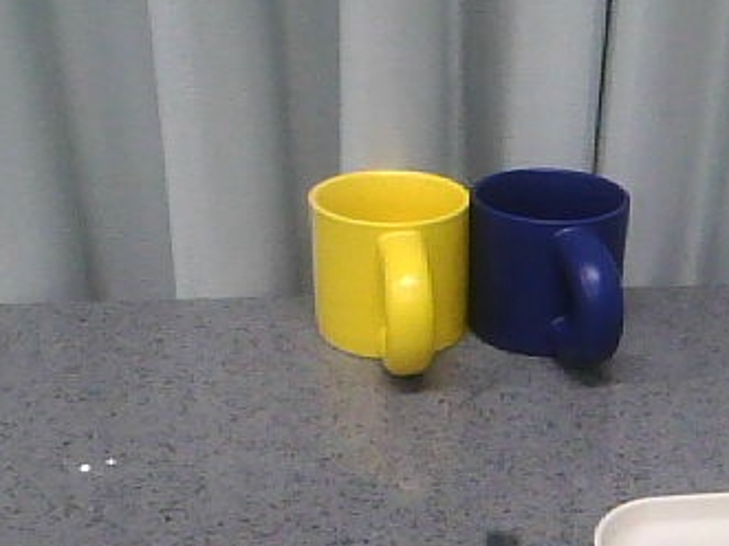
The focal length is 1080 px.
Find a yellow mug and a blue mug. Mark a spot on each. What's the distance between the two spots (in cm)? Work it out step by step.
Yellow mug: at (390, 227), depth ≈ 56.1 cm
Blue mug: at (547, 227), depth ≈ 56.6 cm
Gap across the image ≈ 8.2 cm
Depth gap = 56.6 − 56.1 = 0.5 cm
Straight-line distance = √(gap across the image² + depth gap²) = √(8.2² + 0.5²) = 8.2 cm
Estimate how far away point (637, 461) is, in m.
0.515
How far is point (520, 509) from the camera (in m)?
0.478
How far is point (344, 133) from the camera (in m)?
0.631
